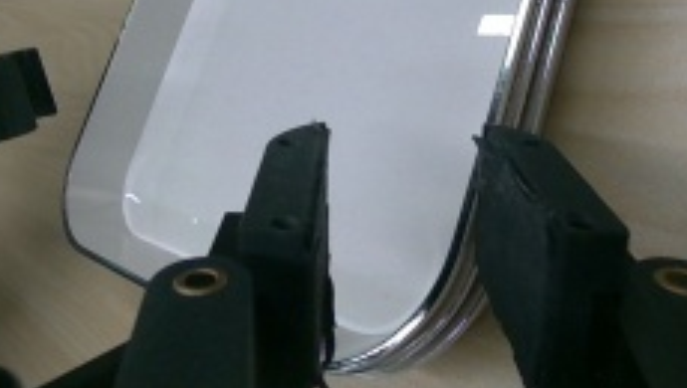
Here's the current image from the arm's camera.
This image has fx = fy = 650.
Is the camera closer to point x=670, y=120 than to point x=31, y=356? (Y/N)
Y
Depth to point x=312, y=7, please. Report lengths in millimeters. Number only.
198
the depth at point x=527, y=114 (millimeters)? Number only.
111
Determine the distance from point x=670, y=120 to point x=350, y=156. Report lengths in millimeters. Number only.
77
From this vantage point, how far off is point x=476, y=377 (millimeters)? Number only.
136
What's the as-the-crow-flies distance from point x=31, y=356 to point x=566, y=267 (millimeters)? Number only.
240
How much extra distance from the camera does point x=350, y=156 have compared with point x=566, y=267 (millimeters)? Number only.
104
how far is point x=476, y=377 from point x=527, y=114 in real life
Report lengths in millimeters. Number only.
57
